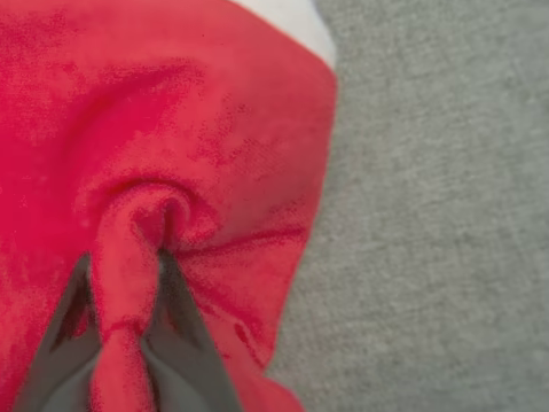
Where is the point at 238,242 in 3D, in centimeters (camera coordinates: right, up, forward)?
(-0.7, -0.7, 11.3)

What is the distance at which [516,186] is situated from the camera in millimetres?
120

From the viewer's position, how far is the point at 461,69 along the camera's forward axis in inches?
5.03

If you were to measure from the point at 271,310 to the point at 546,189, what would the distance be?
0.054 m

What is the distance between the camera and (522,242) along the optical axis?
116mm

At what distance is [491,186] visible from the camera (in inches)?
4.71

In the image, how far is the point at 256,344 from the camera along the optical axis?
0.344ft

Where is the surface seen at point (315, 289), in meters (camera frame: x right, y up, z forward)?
(0.007, -0.016, 0.112)

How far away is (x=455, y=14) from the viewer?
13.2 cm

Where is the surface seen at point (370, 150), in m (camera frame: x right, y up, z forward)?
(0.018, 0.011, 0.121)

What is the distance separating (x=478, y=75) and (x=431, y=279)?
43 millimetres

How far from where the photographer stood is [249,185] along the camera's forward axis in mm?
107

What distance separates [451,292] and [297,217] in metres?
0.029

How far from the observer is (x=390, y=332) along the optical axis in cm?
11.0

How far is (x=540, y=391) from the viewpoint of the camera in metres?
0.108
